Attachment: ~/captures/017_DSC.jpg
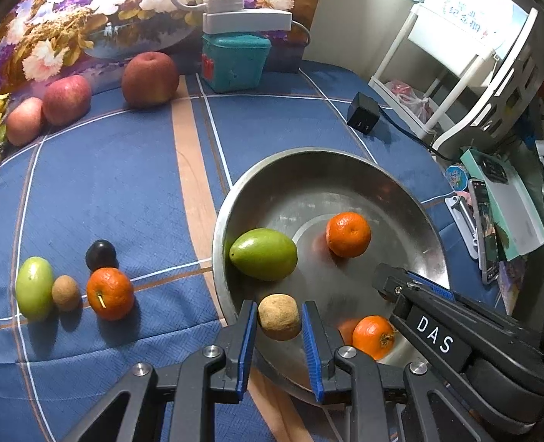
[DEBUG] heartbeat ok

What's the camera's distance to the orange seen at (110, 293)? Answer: About 12.0 cm
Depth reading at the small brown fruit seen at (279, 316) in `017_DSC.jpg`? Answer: About 10.9 cm
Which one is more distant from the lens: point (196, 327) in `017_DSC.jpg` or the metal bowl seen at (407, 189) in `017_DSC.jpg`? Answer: The metal bowl seen at (407, 189) in `017_DSC.jpg`
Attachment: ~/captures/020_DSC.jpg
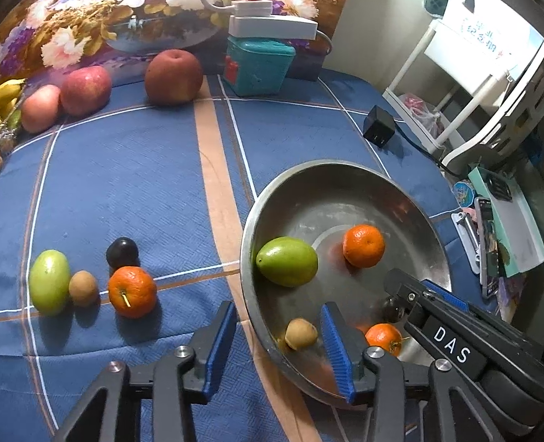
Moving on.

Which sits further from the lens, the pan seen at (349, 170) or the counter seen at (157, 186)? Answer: The pan
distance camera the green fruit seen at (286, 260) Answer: About 15.8 cm
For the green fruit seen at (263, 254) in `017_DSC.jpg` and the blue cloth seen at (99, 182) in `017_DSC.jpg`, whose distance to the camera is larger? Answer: The blue cloth
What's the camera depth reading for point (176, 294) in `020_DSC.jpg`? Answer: About 16.1 cm
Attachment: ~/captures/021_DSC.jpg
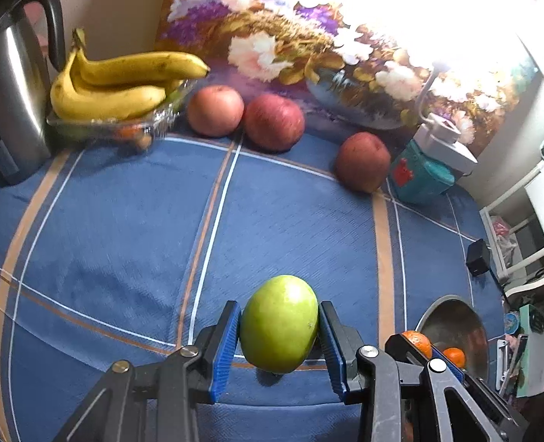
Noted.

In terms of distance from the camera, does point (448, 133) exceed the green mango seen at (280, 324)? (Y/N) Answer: Y
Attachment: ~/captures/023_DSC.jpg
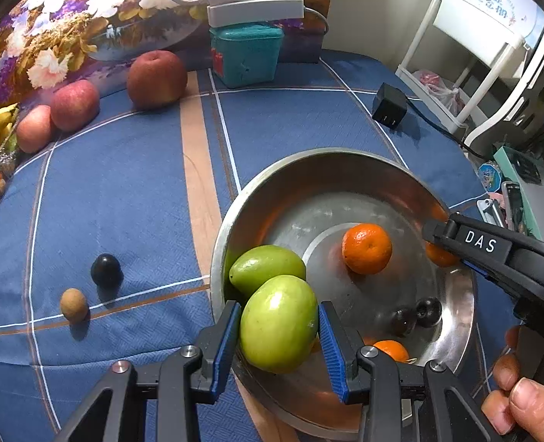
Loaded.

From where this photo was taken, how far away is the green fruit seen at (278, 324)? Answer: About 9.5 cm
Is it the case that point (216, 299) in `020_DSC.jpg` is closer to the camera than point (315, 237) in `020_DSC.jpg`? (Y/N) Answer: Y
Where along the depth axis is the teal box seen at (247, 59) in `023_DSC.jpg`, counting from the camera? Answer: About 24.1 cm
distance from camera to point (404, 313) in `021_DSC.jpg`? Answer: About 23.7 cm
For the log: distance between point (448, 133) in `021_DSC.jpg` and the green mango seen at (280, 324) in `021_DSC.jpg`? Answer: About 33.1 cm
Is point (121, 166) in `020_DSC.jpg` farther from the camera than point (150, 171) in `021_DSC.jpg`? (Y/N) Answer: N
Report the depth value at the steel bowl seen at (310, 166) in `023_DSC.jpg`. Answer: About 19.1 cm
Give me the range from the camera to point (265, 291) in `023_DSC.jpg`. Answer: About 10.7 cm
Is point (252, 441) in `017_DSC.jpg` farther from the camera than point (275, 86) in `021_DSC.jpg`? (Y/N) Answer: N
